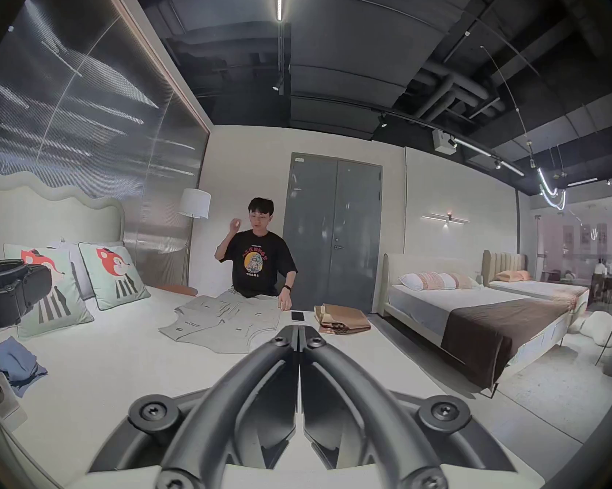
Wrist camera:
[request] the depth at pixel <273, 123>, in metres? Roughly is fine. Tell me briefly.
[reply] The camera is 2.9 m from pixel <273, 123>.
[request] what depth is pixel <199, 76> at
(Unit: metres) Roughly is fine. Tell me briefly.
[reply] I'd say 2.5 m.
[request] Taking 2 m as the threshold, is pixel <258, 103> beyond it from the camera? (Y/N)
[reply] Y
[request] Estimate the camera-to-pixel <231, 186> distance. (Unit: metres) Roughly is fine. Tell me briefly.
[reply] Somewhere near 2.9 m.
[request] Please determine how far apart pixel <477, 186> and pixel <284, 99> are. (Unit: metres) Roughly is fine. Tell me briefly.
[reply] About 4.1 m, straight-line.
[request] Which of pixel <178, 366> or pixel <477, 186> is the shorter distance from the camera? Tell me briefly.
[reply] Going with pixel <178, 366>.
